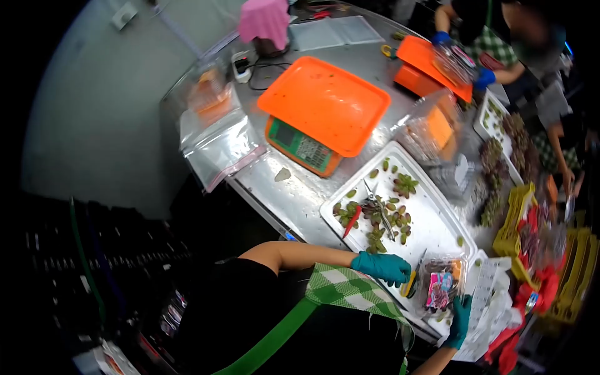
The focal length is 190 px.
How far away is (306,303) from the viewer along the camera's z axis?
17.1 centimetres

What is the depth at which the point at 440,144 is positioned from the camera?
42.5cm

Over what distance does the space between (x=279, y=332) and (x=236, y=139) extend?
22.10 inches

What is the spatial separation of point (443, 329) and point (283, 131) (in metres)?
0.841

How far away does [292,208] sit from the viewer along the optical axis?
53.6 centimetres

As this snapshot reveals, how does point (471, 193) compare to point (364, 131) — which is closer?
point (364, 131)

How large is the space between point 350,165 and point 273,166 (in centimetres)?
22.3

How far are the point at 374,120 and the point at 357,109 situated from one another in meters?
0.051

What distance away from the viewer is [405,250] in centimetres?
48.5

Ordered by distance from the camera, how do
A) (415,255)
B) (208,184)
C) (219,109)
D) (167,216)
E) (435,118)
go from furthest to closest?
(167,216), (219,109), (208,184), (415,255), (435,118)

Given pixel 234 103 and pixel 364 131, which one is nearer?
pixel 364 131

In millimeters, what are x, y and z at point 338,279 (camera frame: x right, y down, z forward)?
(33, 112, 228)

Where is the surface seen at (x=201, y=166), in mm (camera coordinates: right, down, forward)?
(-368, -86, 550)

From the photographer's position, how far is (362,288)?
0.744 feet

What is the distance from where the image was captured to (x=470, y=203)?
51.1cm

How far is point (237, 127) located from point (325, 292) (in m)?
0.556

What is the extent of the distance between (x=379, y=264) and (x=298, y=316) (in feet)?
0.750

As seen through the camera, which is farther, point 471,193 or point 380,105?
point 471,193

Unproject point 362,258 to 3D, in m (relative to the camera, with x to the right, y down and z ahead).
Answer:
(0.091, 0.122, 0.333)

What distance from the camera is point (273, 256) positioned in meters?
0.292

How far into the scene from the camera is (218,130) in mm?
557

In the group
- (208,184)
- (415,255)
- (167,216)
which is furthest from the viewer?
(167,216)

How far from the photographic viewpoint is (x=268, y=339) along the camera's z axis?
0.119 meters
